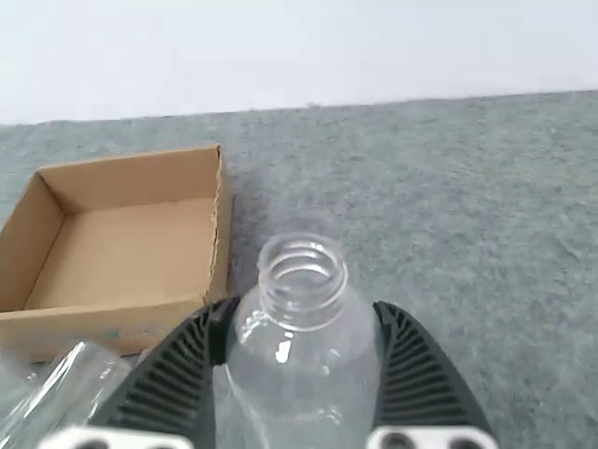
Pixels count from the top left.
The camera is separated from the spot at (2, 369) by two hundred forty-two millimetres.
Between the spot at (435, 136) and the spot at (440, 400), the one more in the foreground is the spot at (440, 400).
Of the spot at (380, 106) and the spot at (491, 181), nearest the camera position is the spot at (491, 181).
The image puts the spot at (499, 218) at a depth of three hundred forty-one millimetres.
